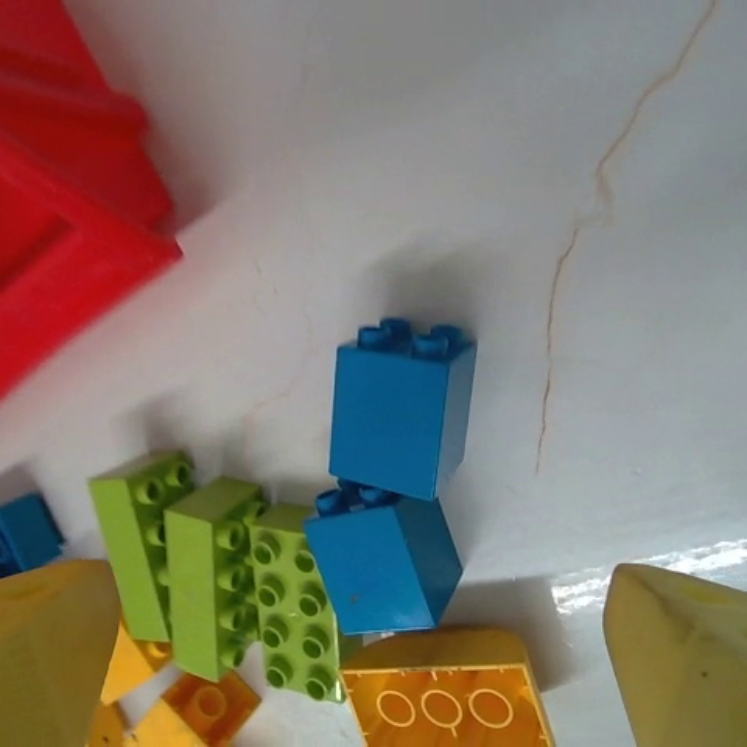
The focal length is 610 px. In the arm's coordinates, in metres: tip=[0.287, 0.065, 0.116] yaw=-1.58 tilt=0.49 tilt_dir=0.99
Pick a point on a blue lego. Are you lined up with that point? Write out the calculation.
Blue lego: pixel (403, 382)
Where the gripper would land: (500, 420)
Error right in the picture ≈ -0.019 m
Error up in the picture ≈ 0.017 m
Picture right, in the arm's axes = (cos(yaw), sin(yaw)) = (cos(-1.58), sin(-1.58)) = (-0.009, -1.000)
Picture up, in the arm's axes = (-sin(yaw), cos(yaw)) = (1.000, -0.009)
Move = error right * picture right + error up * picture up = -0.019 * (-0.009, -1.000) + 0.017 * (1.000, -0.009) = (0.017, 0.019) m
New position = tip + move = (0.287, 0.065) + (0.017, 0.019) = (0.304, 0.084) m
Distance to move = sqrt(0.017^2 + 0.019^2) = 0.025 m
Lined up (within 0.02 m)? 0.025 >= 0.02, so no
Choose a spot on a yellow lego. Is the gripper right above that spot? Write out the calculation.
Yellow lego: pixel (452, 685)
Where the gripper would land: (500, 420)
Error right in the picture ≈ -0.006 m
Error up in the picture ≈ -0.082 m
Picture right, in the arm's axes = (cos(yaw), sin(yaw)) = (cos(-1.58), sin(-1.58)) = (-0.009, -1.000)
Picture up, in the arm's axes = (-sin(yaw), cos(yaw)) = (1.000, -0.009)
Move = error right * picture right + error up * picture up = -0.006 * (-0.009, -1.000) + (-0.082) * (1.000, -0.009) = (-0.082, 0.007) m
New position = tip + move = (0.287, 0.065) + (-0.082, 0.007) = (0.205, 0.072) m
Distance to move = sqrt((-0.082)^2 + 0.007^2) = 0.082 m
Lined up (within 0.02 m)? 0.082 >= 0.02, so no
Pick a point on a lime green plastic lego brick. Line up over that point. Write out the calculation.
Lime green plastic lego brick: pixel (212, 599)
Where the gripper would land: (500, 420)
Error right in the picture ≈ -0.087 m
Error up in the picture ≈ -0.067 m
Picture right, in the arm's axes = (cos(yaw), sin(yaw)) = (cos(-1.58), sin(-1.58)) = (-0.009, -1.000)
Picture up, in the arm's axes = (-sin(yaw), cos(yaw)) = (1.000, -0.009)
Move = error right * picture right + error up * picture up = -0.087 * (-0.009, -1.000) + (-0.067) * (1.000, -0.009) = (-0.066, 0.088) m
New position = tip + move = (0.287, 0.065) + (-0.066, 0.088) = (0.221, 0.153) m
Distance to move = sqrt((-0.066)^2 + 0.088^2) = 0.110 m
Lined up before the move (within 0.02 m)? 0.110 >= 0.02, so no
